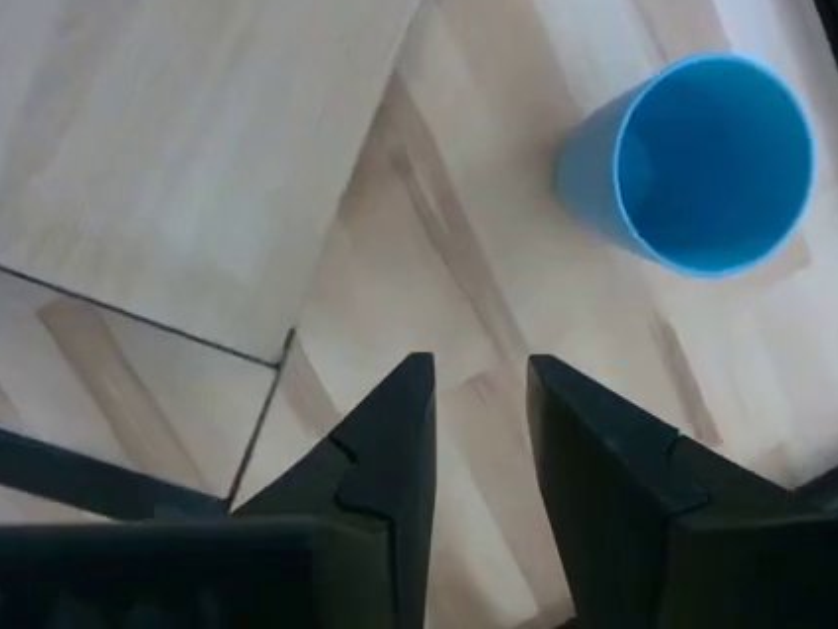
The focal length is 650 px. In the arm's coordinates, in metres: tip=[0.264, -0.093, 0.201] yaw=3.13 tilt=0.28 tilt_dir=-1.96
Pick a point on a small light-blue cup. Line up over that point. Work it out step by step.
Small light-blue cup: pixel (698, 167)
Where the gripper would land: (412, 268)
Offset right in the image ≈ 0.129 m
Offset up in the image ≈ 0.049 m
Image right, in the arm's axes = (cos(yaw), sin(yaw)) = (cos(3.13), sin(3.13)) = (-1.000, 0.012)
Image up, in the arm's axes = (-sin(yaw), cos(yaw)) = (-0.012, -1.000)
Move = offset right × image right + offset up × image up = 0.129 × (-1.000, 0.012) + 0.049 × (-0.012, -1.000) = (-0.130, -0.047) m
Target = tip + move = (0.264, -0.093) + (-0.130, -0.047) = (0.134, -0.140) m
Length of the move = √((-0.130)² + (-0.047)²) = 0.138 m
Lined up before the move (within 0.02 m)? 0.138 ≥ 0.02, so no
